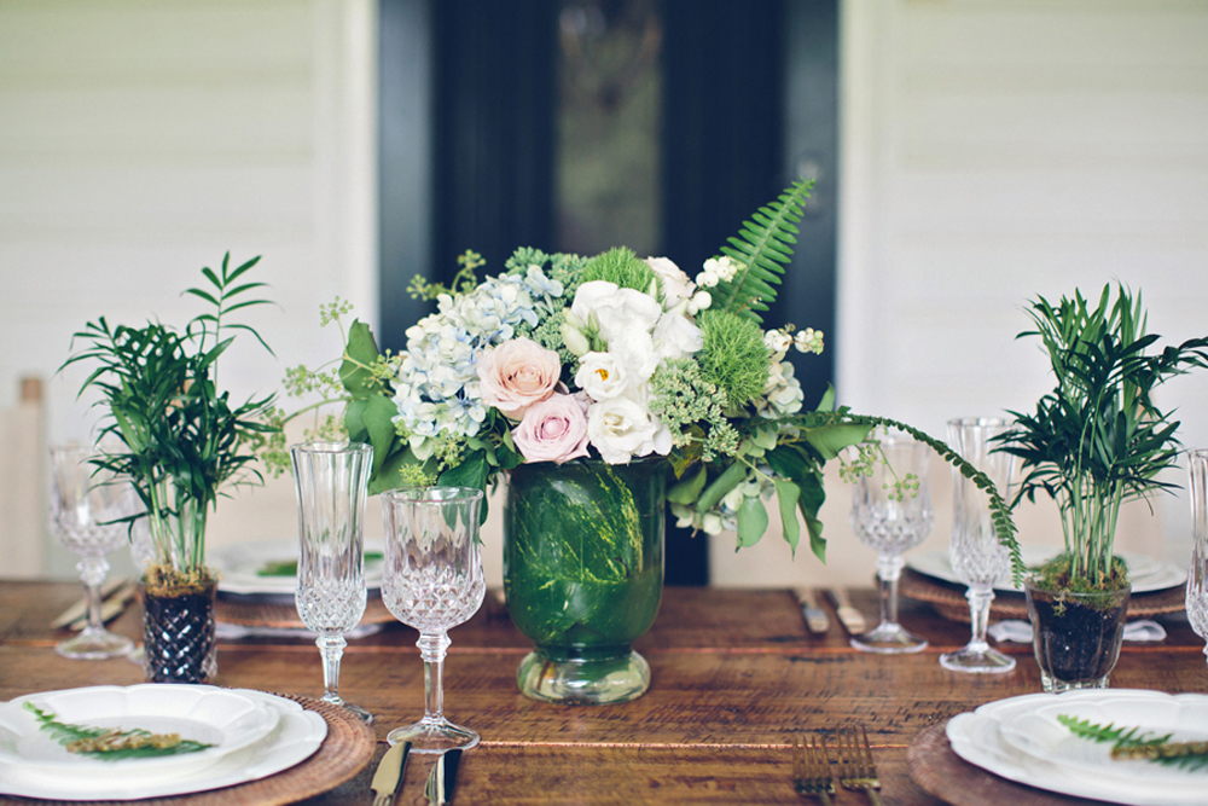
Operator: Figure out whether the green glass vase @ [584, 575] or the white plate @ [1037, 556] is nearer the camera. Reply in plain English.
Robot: Going with the green glass vase.
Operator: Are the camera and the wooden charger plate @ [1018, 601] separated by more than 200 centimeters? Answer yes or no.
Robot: no
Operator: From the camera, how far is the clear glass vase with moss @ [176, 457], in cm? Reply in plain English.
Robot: That's 109.8 centimeters.
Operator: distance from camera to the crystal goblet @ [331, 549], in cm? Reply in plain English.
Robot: Depth: 105.2 centimeters.
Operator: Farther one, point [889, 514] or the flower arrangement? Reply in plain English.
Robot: Point [889, 514] is the farther one.
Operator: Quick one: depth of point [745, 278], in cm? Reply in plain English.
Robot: Around 111.7 centimeters.
